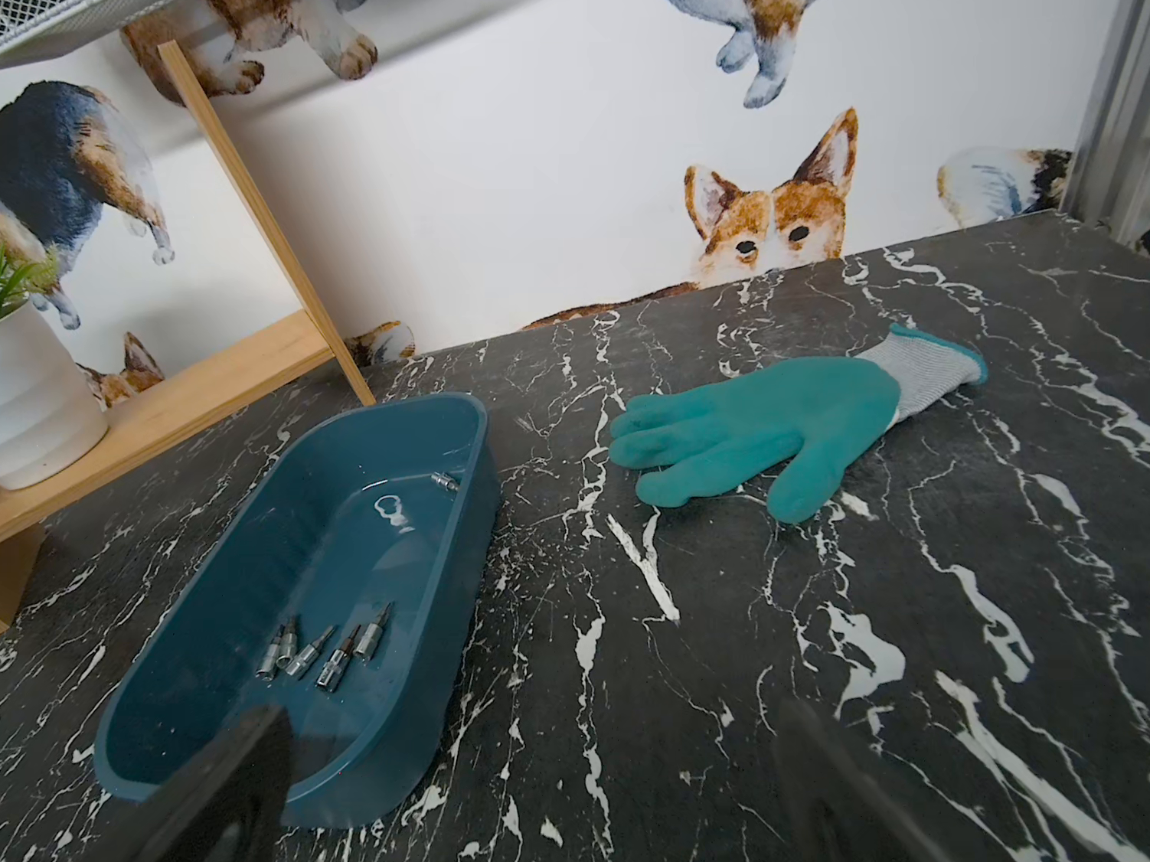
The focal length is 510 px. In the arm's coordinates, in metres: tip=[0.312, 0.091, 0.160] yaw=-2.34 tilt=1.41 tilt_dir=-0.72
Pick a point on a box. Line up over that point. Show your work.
Box: at (379, 765)
Spot straight below the gripper: below the picture
Gap right in the picture ≈ -0.102 m
Gap up in the picture ≈ 0.048 m
Picture right, in the arm's axes = (cos(yaw), sin(yaw)) = (cos(-2.34), sin(-2.34)) = (-0.696, -0.718)
Picture up, in the arm's axes = (-sin(yaw), cos(yaw)) = (0.718, -0.696)
Move = gap right × picture right + gap up × picture up = -0.102 × (-0.696, -0.718) + 0.048 × (0.718, -0.696) = (0.105, 0.040) m
New position = tip + move = (0.312, 0.091) + (0.105, 0.040) = (0.417, 0.131) m
Distance to move = √(0.105² + 0.040²) = 0.112 m
Lined up already (within 0.02 m)? 0.112 ≥ 0.02, so no
